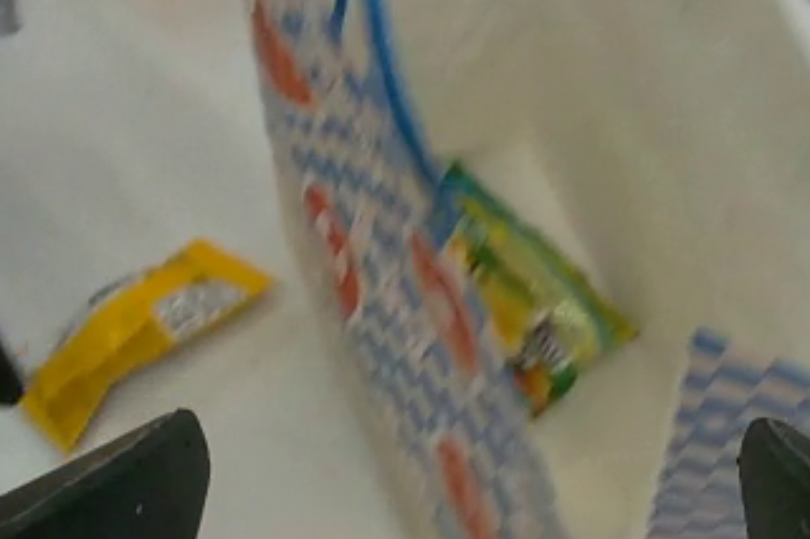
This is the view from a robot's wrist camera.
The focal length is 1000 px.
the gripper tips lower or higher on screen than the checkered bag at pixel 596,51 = lower
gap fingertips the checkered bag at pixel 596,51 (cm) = 31
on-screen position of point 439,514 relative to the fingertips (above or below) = below
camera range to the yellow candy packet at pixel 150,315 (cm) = 49
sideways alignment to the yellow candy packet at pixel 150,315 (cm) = left: 18
